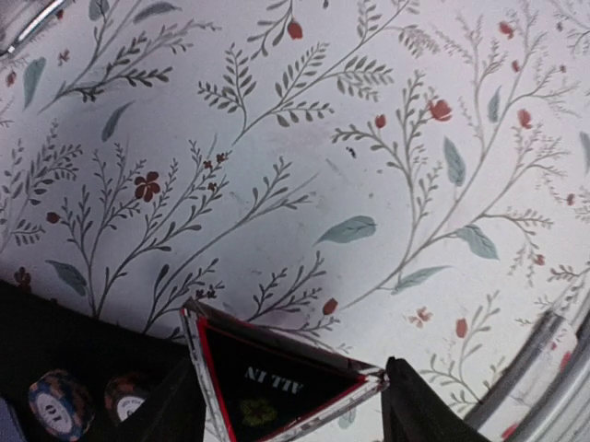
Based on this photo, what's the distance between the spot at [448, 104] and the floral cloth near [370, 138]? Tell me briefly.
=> Estimated: 4.6 centimeters.
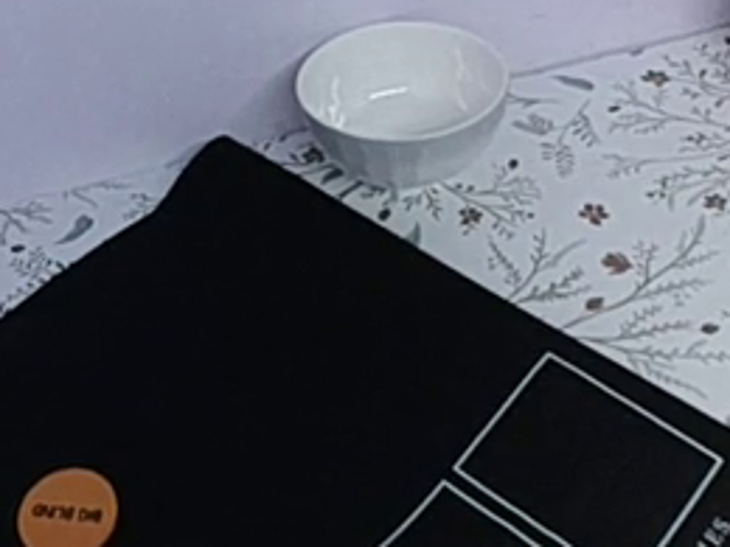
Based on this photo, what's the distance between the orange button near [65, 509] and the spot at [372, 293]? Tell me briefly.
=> Estimated: 18.4 centimeters.
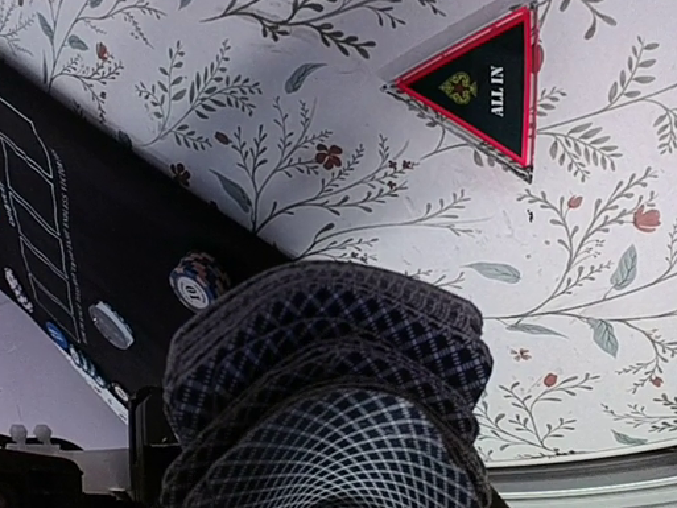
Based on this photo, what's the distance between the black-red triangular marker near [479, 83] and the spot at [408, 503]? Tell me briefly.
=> Estimated: 14.0 centimeters.
